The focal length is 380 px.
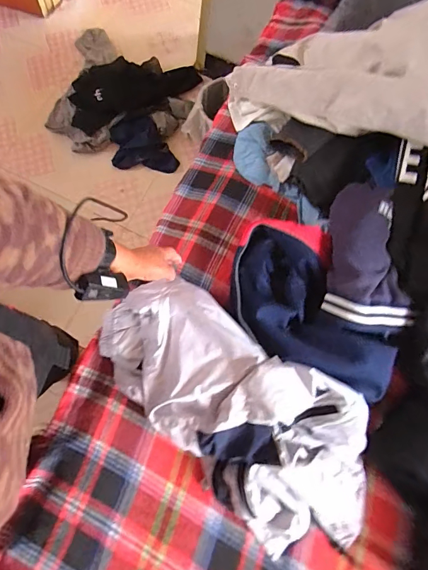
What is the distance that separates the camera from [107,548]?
650 millimetres

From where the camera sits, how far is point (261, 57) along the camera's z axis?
84.2 centimetres

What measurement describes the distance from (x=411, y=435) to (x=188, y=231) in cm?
49.1

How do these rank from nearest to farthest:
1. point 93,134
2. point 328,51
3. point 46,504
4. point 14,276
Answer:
point 14,276
point 46,504
point 328,51
point 93,134

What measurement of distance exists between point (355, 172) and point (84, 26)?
53.11 inches

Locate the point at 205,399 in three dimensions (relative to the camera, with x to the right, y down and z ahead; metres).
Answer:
(-0.023, 0.154, 0.620)

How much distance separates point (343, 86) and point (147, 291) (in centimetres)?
50.2

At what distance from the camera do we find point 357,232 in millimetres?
677

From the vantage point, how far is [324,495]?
65.2cm

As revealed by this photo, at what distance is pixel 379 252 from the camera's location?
682 millimetres

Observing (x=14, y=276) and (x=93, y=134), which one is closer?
(x=14, y=276)

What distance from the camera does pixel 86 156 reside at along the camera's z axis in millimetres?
1259

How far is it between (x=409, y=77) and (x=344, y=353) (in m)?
0.46

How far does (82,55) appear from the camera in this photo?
4.360 feet

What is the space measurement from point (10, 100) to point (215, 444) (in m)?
1.51

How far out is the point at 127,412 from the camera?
0.68 metres

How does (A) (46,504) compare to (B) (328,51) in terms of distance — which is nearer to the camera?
(A) (46,504)

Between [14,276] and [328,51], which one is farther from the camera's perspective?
[328,51]

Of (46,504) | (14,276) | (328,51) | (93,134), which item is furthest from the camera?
(93,134)

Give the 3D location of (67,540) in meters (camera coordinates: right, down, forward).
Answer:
(-0.234, 0.366, 0.638)

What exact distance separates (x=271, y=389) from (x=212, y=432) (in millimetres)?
107

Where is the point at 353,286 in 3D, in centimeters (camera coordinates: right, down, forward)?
(21.5, -1.8, 66.1)

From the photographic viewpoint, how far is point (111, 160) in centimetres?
127.3
